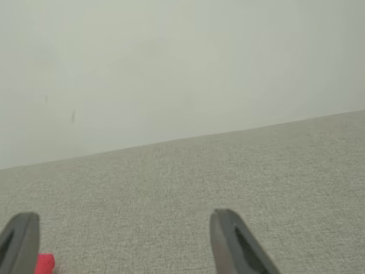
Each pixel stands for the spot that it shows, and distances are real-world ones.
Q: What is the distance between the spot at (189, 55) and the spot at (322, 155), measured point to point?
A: 12.1 in
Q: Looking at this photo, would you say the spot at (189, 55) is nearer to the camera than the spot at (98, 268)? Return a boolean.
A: False
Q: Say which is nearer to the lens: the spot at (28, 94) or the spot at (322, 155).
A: The spot at (322, 155)
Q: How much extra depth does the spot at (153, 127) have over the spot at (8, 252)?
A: 23.1 in
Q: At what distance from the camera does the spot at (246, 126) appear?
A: 26.6 in
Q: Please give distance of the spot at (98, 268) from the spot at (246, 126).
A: 17.3 in
